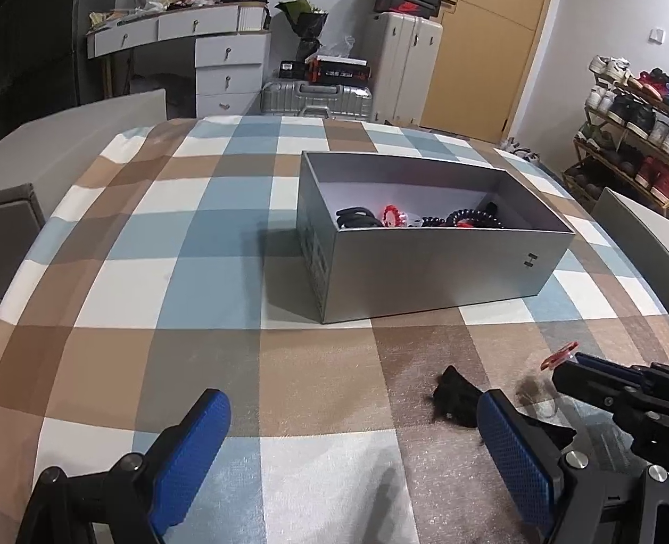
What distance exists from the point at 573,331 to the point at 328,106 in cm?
134.9

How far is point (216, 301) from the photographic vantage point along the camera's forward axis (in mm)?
190

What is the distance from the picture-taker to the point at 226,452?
0.125 metres

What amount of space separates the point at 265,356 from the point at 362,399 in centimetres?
5.5

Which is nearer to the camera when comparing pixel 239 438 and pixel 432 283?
pixel 239 438

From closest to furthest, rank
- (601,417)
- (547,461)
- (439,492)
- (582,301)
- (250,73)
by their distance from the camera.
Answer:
1. (547,461)
2. (439,492)
3. (601,417)
4. (582,301)
5. (250,73)

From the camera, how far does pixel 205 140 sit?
38.8cm

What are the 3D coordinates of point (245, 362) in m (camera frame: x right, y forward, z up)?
(-0.047, 0.162, -0.046)

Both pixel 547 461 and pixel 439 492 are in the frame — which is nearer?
pixel 547 461

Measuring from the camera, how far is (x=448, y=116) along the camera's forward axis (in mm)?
2066

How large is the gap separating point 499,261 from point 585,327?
0.120m

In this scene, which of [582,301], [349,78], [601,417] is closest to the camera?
[601,417]

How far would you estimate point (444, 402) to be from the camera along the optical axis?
0.501 feet

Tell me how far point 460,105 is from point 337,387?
2401 mm

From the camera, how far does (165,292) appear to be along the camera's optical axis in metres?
0.190

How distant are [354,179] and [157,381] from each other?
18.6 cm

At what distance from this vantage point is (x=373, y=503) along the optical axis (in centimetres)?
11.4

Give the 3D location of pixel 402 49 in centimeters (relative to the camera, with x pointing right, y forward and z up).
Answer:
(30.4, 129.5, 108.5)

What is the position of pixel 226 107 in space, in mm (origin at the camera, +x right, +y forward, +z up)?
(-552, 1464, 846)

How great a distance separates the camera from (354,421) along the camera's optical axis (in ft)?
0.472

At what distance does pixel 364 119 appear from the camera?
1.361m

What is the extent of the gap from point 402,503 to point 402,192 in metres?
0.217

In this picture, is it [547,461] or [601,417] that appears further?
[601,417]
